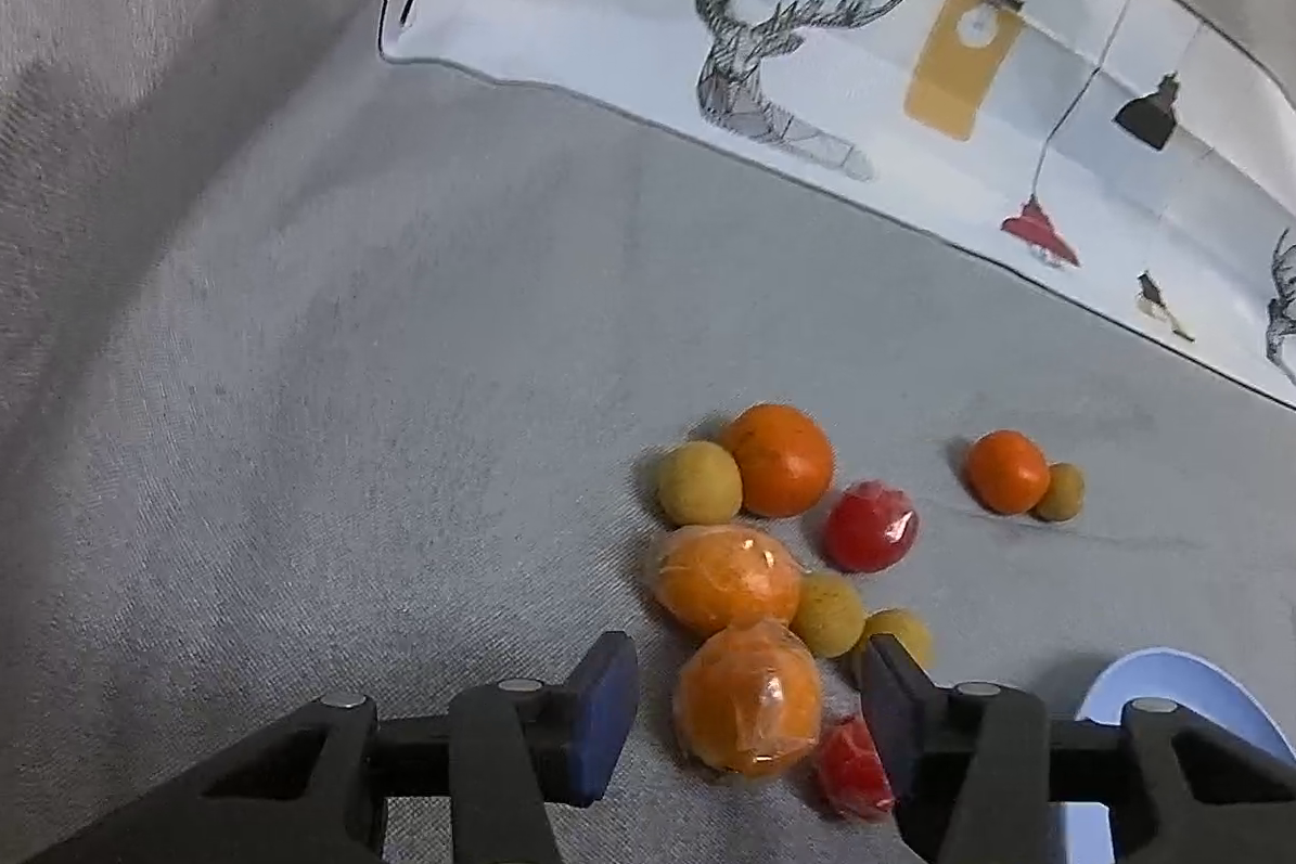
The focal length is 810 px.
width across the wrapped orange seen at column 749, row 700:
0.04m
estimated depth of the big grey sofa seen at column 346, row 339:
0.23m
